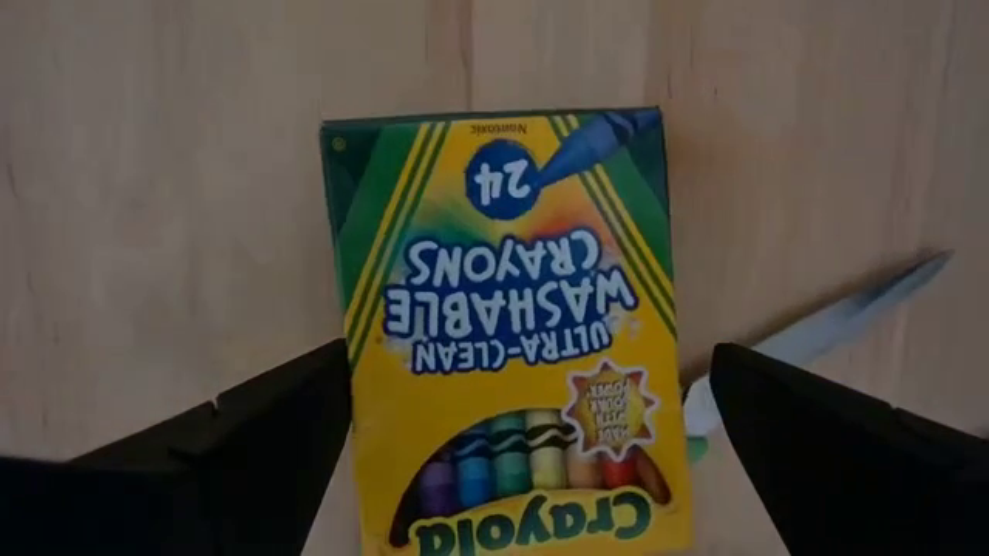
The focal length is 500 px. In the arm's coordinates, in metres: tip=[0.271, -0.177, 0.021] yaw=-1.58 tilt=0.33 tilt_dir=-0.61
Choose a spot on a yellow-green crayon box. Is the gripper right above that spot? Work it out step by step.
Yellow-green crayon box: pixel (518, 323)
Going straight down, the gripper lands at: (544, 368)
Gap right in the picture ≈ -0.005 m
Gap up in the picture ≈ 0.010 m
Picture right, in the arm's axes = (cos(yaw), sin(yaw)) = (cos(-1.58), sin(-1.58)) = (-0.009, -1.000)
Picture up, in the arm's axes = (-sin(yaw), cos(yaw)) = (1.000, -0.009)
Move = gap right × picture right + gap up × picture up = -0.005 × (-0.009, -1.000) + 0.010 × (1.000, -0.009) = (0.010, 0.005) m
New position = tip + move = (0.271, -0.177) + (0.010, 0.005) = (0.281, -0.172) m
Length of the move = √(0.010² + 0.005²) = 0.011 m
Lined up (within 0.02 m)? 0.011 < 0.02, so yes
